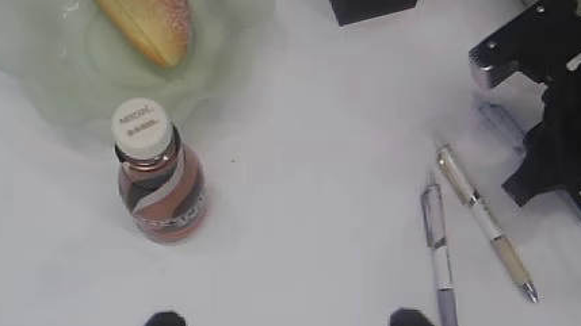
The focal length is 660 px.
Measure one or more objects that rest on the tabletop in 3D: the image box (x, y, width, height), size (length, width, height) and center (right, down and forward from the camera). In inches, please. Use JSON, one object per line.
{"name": "brown bottle", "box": [112, 99, 94, 143], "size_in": [1.8, 1.8, 6.5], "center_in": [-3.3, 0.8, 17.2]}

